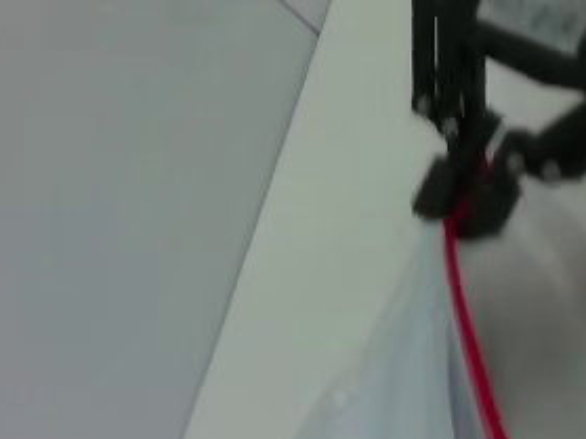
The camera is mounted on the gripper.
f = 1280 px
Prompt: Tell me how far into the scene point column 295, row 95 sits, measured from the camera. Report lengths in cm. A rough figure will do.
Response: 67 cm

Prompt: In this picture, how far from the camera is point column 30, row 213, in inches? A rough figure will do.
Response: 21 in

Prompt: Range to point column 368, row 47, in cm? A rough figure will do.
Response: 65 cm

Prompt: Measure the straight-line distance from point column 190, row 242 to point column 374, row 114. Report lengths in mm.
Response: 104 mm

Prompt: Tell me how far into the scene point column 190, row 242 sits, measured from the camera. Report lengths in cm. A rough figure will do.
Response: 59 cm

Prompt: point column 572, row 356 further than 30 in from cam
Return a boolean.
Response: False

